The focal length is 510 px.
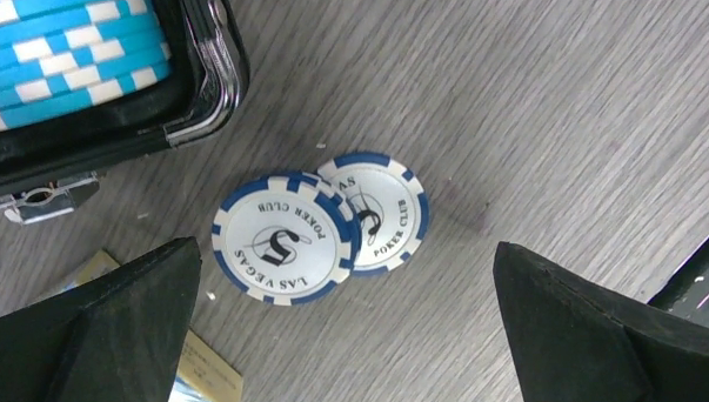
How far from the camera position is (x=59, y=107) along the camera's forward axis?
3.58 inches

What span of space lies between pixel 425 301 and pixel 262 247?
5.8 cm

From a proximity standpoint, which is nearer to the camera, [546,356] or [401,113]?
[546,356]

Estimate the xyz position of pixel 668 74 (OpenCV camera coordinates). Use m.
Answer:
(0.091, -0.036, 0.144)

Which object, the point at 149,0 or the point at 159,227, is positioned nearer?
the point at 149,0

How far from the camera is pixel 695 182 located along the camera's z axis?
0.520 ft

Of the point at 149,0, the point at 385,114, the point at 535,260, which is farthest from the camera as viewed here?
the point at 385,114

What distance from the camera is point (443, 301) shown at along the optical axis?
17.0 centimetres

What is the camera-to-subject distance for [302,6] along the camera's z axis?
0.131m

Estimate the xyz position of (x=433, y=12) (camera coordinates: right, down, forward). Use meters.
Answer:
(0.021, -0.050, 0.134)

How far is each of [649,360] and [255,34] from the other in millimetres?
113

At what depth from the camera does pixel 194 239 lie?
0.146 m

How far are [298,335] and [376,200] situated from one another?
5.6 cm

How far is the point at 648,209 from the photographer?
0.161 m

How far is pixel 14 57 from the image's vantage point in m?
0.087

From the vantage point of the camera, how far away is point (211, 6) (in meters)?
0.100

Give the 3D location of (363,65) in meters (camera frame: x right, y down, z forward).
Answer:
(0.003, -0.037, 0.138)

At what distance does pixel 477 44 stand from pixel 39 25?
10.3 cm

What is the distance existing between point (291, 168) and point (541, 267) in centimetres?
7.3

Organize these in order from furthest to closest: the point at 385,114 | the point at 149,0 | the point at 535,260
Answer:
the point at 385,114
the point at 535,260
the point at 149,0

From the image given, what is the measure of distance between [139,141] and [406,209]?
77 millimetres

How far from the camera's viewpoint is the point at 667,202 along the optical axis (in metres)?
0.161
